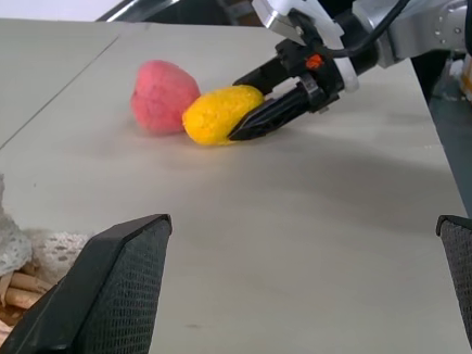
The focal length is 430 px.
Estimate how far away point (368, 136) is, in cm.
39.0
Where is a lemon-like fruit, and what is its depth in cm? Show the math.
Location: (214, 115)
Edges: (196, 141), (240, 86)
Size in pixels = sqrt((240 - 196)**2 + (141 - 86)**2) = 70 px
Actual size ~ 6.0 cm
Depth = focal length * actual size / size in pixels = 430 * 6.0 / 70 = 36.9 cm
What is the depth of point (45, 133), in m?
0.39
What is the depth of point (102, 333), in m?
0.07
